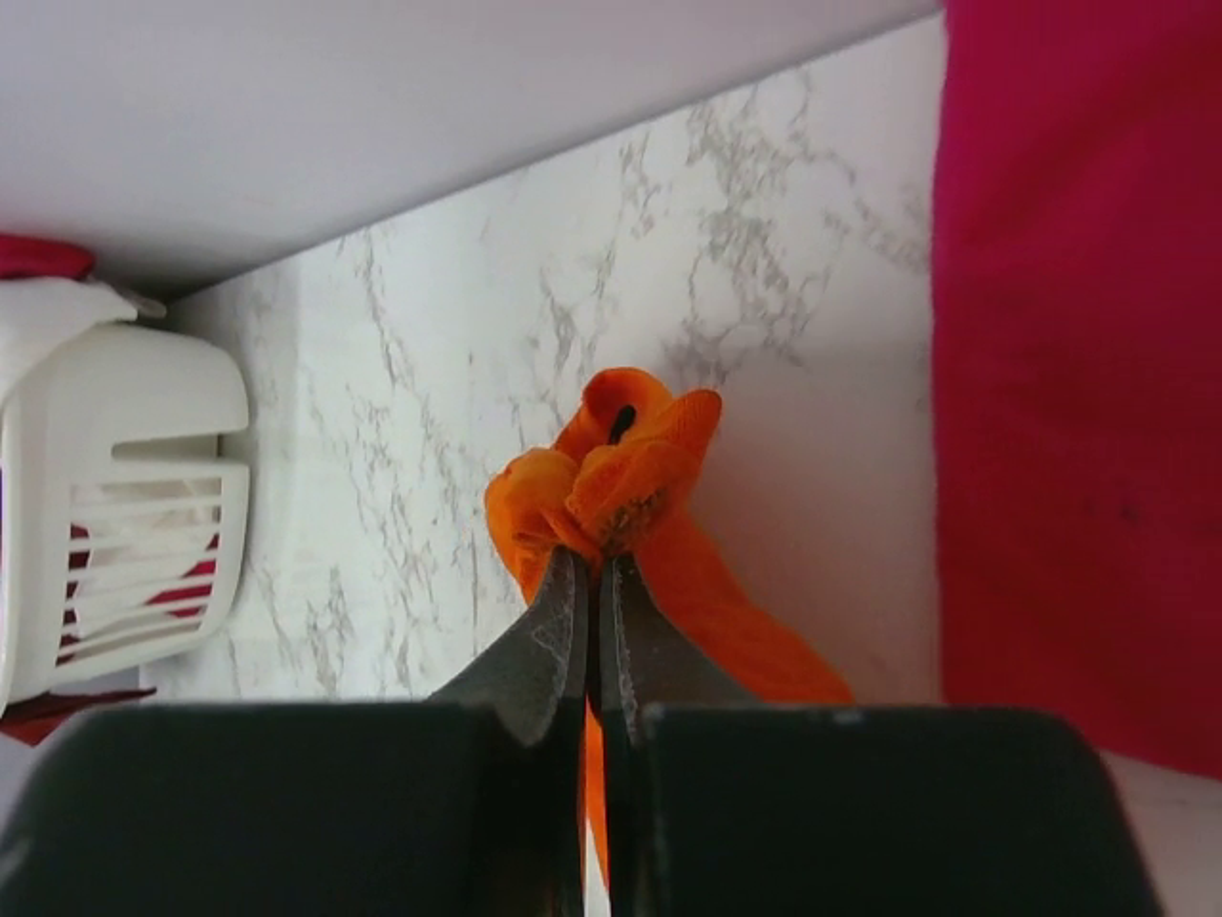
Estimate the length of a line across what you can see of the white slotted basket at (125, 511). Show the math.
Physical span ≈ 25.9 cm
Edges: (124, 325), (124, 667)
Apparent span = 667 − 325 = 342 px
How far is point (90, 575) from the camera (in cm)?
49.4
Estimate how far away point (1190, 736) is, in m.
0.187
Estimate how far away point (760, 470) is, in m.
0.286
